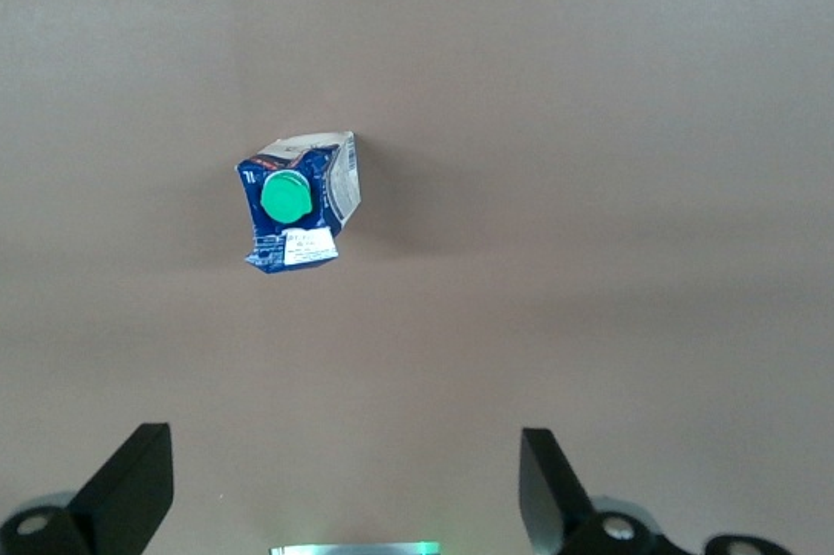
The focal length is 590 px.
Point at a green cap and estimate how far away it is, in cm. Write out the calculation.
Pixel: (286, 201)
Edge pixels: (286, 170), (286, 223)
Apparent size = 223 - 170 = 53 px
True size ≈ 3.5 cm
Depth = focal length · true size / apparent size = 590 · 3.5 / 53 = 39.0 cm
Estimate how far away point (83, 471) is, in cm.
66.4
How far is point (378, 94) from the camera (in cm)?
56.5
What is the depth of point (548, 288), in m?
0.611
